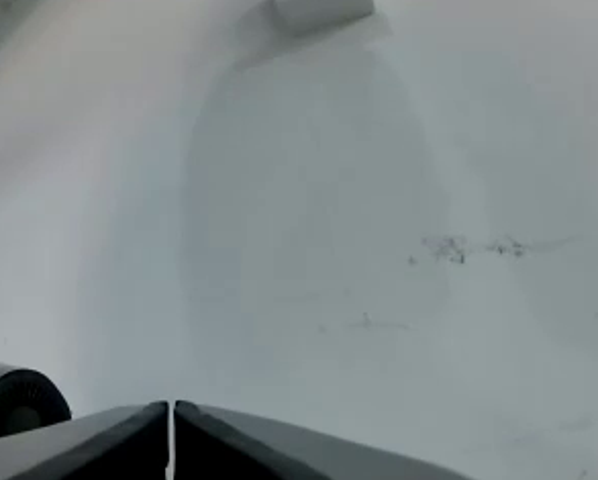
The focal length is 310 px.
The point at (170, 197) — depth? (in cm) Digits only.
Answer:
28.5
How much more distant from the viewpoint is the point at (96, 338) than the point at (239, 376)? (in cm) Digits only.
Answer:
4.3
What's the front-to-back distance from the point at (366, 423) to the point at (325, 88), relative to the camera? (in cm) Digits only.
Answer:
6.1
Depth estimate for the point at (176, 293), please. (in cm) Digits only.
Answer:
26.1
Tell me the distance from the camera to the point at (380, 78). (in cm) Digits only.
Answer:
25.1
